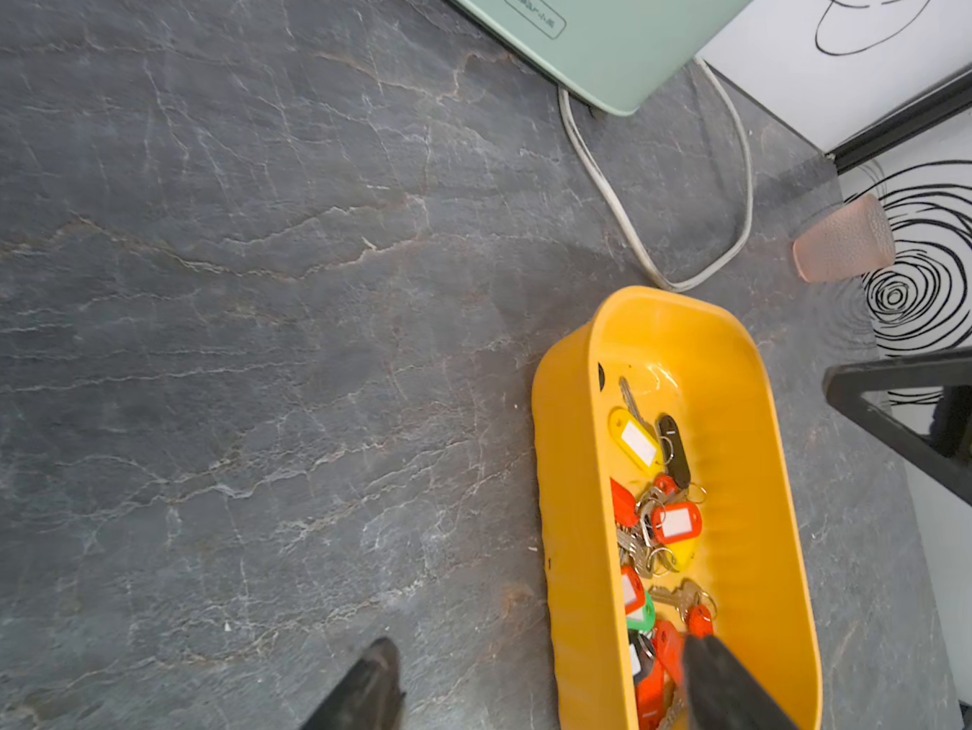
**Question:** What lateral offset separates the small framed badge at x=535, y=8 from the gripper's fingertips, in meters?
**Answer:** left: 0.004 metres

**Question:** What is the two-direction offset between the gripper axis and the mint toaster at x=641, y=21, in meters?
**Answer:** right: 0.059 metres / up: 0.137 metres

**Question:** Wrist camera view: which way, up or down, to aim the gripper at the small framed badge at x=535, y=8?
**Answer:** up

